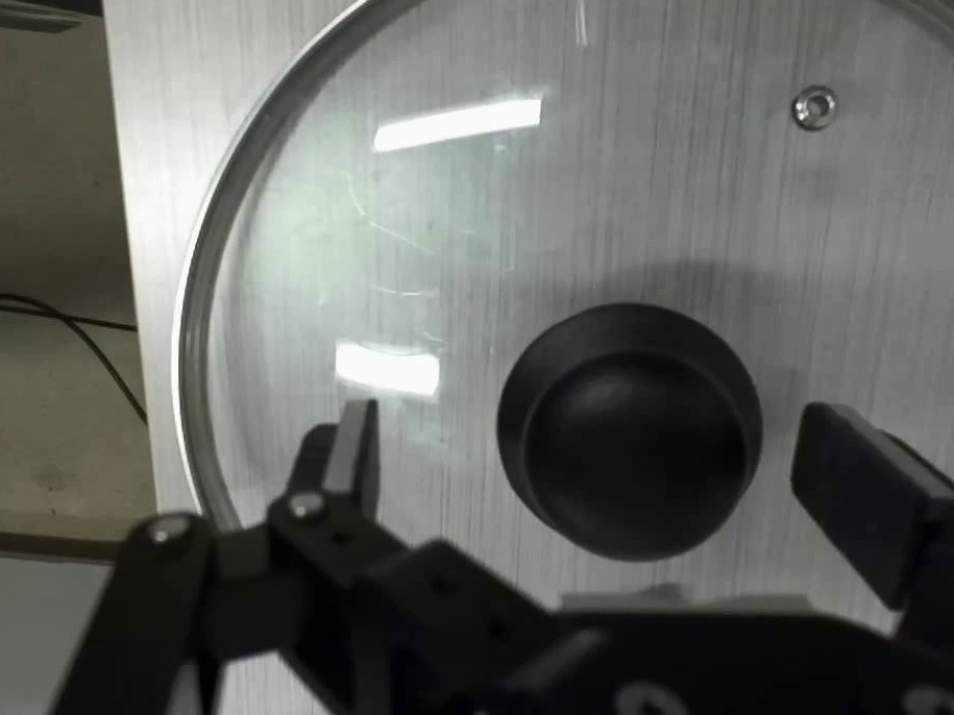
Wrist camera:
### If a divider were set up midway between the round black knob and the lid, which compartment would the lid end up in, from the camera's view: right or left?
Right.

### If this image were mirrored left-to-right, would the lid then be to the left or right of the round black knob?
Left.

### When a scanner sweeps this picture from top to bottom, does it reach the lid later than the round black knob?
No.

